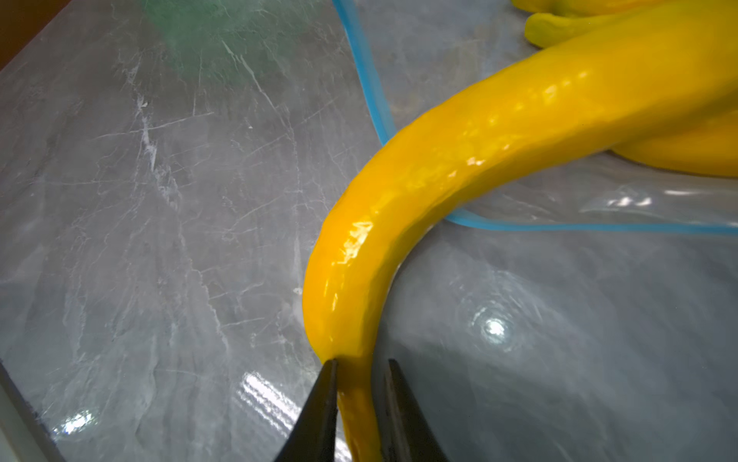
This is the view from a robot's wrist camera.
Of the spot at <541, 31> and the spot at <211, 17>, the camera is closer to the spot at <541, 31>.
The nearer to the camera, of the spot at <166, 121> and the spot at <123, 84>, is the spot at <166, 121>.
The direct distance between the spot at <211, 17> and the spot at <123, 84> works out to 11.4cm.
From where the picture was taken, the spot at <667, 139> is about 9.6cm away.
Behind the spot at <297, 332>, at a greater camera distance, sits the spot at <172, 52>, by 14.3cm.
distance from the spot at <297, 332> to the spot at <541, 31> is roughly 20.0cm
